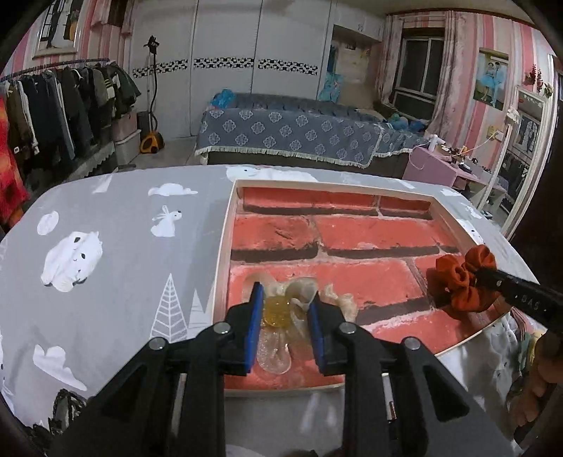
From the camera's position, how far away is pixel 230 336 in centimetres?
6.9

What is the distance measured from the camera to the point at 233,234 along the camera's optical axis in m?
0.232

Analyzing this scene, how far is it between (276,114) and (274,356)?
1.354m

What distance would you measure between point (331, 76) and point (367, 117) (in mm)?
1050

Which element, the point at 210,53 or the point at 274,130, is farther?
the point at 210,53

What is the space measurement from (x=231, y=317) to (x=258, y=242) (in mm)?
148

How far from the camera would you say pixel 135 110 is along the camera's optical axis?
7.058 ft

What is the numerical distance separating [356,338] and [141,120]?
3258mm

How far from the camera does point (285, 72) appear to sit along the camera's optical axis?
8.468ft

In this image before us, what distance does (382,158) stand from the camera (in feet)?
5.021

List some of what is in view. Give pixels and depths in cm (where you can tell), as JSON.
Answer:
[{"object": "scrunchie", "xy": [461, 281], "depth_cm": 15.6}, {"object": "yellow clear ornament", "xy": [278, 311]}, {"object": "clothes rack", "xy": [53, 105]}, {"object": "bed", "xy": [289, 136], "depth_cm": 131.0}, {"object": "tray", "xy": [225, 242]}]

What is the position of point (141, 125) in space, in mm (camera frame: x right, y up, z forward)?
(-1918, 1438, 2238)

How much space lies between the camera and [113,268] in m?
0.171

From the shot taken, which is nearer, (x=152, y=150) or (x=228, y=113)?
(x=228, y=113)

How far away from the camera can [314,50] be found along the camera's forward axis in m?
2.368

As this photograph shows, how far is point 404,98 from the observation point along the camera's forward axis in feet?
7.971

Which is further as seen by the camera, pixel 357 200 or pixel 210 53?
pixel 210 53

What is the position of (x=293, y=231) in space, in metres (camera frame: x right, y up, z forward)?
(0.013, 0.000, 0.248)
